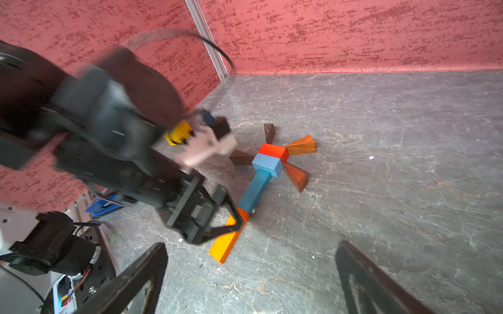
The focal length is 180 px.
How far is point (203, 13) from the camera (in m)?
0.735
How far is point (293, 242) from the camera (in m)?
0.283
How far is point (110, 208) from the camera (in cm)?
48.2
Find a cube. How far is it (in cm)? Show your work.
Pixel: (271, 159)
Endpoints: (253, 159), (281, 169)
Size in the image = sqrt((281 - 253)^2 + (169 - 159)^2) = 30 px
Physical size: about 6.5 cm
Distance from the camera = focal length * physical size / size in the image = 180 * 6.5 / 30 = 39.0 cm
